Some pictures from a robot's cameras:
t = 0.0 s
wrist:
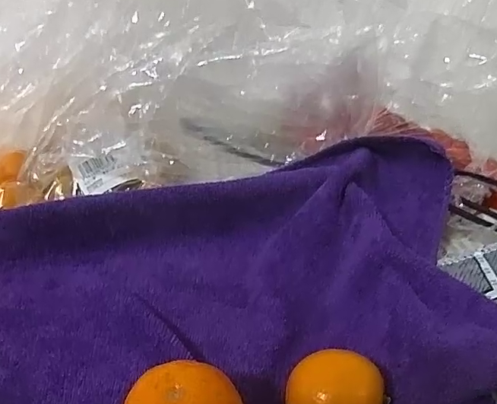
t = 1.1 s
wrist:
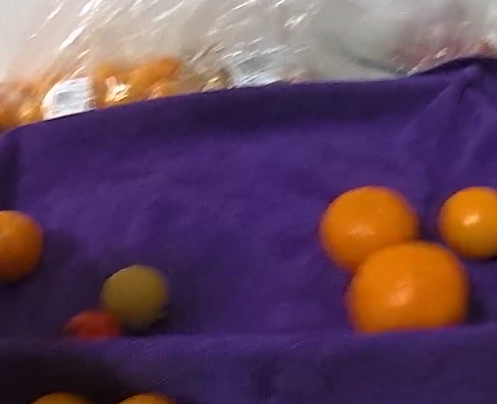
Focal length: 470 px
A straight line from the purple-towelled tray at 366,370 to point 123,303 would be 9.7 cm long.
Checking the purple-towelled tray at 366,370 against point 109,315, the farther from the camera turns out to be point 109,315.
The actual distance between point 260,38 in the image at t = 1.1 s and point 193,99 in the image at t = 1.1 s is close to 7.2 cm.
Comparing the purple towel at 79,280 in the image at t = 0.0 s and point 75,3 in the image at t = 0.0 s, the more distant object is point 75,3 in the image at t = 0.0 s.
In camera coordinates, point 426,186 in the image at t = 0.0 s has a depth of 25.1 cm.
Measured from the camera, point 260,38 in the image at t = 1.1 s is 33.0 cm away.
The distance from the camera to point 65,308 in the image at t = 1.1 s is 20.6 cm.
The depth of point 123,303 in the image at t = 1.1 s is 17.8 cm.
